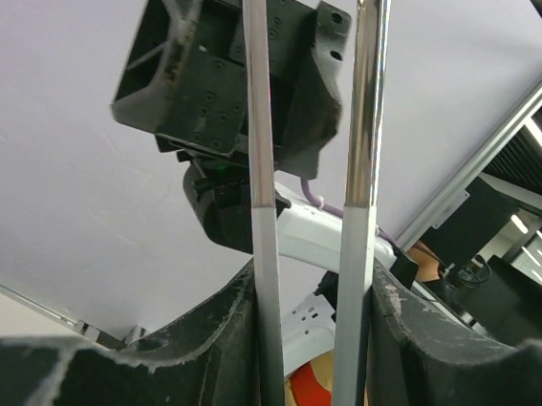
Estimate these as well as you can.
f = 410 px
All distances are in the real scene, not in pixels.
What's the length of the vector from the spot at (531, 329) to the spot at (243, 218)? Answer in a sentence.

The distance is about 4492 millimeters.

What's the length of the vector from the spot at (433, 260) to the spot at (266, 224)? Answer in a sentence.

The distance is about 1035 millimeters.

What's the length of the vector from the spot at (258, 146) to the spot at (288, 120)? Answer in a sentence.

The distance is about 112 millimeters.

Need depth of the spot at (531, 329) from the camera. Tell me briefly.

3779 millimeters or so.

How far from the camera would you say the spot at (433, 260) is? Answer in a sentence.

It's roughly 1039 millimeters from the lens.

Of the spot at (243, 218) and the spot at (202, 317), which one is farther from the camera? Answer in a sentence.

My answer is the spot at (243, 218).

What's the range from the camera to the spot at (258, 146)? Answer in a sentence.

It's roughly 108 millimeters from the lens.

